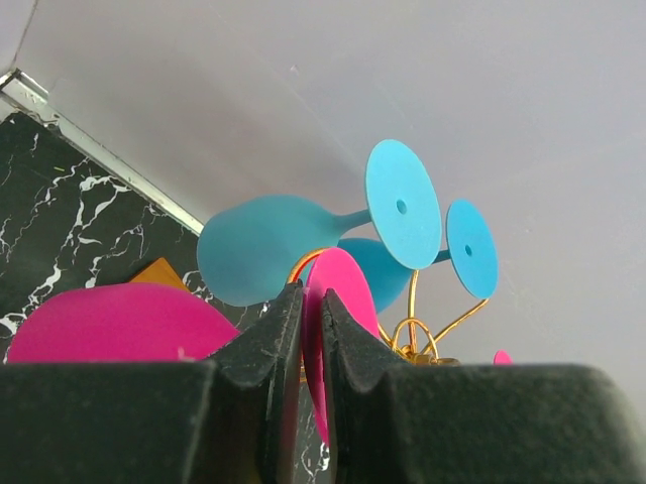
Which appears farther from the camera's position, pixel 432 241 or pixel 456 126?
pixel 456 126

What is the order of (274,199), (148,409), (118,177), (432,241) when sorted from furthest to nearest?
1. (118,177)
2. (274,199)
3. (432,241)
4. (148,409)

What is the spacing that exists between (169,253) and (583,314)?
0.544m

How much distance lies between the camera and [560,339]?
587 millimetres

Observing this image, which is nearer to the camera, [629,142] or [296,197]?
[296,197]

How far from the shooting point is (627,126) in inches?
12.04

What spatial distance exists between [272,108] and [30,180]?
0.256 metres

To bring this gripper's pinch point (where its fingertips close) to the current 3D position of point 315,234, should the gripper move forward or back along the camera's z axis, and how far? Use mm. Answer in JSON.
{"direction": "forward", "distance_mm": 112}

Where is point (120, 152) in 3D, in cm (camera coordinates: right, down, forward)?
(-22.6, -10.7, 45.5)

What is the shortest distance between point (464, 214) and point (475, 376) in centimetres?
28.1

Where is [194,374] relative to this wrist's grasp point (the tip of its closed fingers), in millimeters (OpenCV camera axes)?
(-8, -8, -116)

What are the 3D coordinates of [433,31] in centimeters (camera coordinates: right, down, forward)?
(8.5, -15.3, 28.2)

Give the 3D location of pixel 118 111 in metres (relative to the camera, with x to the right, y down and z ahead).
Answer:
(-0.205, -0.138, 0.407)

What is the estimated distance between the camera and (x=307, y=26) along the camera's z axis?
11.77 inches

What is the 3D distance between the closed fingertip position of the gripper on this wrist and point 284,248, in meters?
0.117

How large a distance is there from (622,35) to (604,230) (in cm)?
20.6

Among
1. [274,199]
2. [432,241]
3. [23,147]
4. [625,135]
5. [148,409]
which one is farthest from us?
[23,147]

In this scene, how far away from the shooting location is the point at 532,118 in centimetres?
31.9

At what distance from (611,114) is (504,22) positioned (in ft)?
0.383

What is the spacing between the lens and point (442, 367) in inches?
1.34

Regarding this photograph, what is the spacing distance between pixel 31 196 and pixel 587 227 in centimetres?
56.3

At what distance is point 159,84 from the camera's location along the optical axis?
37.0 cm

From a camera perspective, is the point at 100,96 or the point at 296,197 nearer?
the point at 296,197

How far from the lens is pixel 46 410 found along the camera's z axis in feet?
0.103

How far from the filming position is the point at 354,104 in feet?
1.129

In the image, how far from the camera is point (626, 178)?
13.53 inches

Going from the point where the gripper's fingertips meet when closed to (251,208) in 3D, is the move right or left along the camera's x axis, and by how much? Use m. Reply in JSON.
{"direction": "left", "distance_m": 0.045}
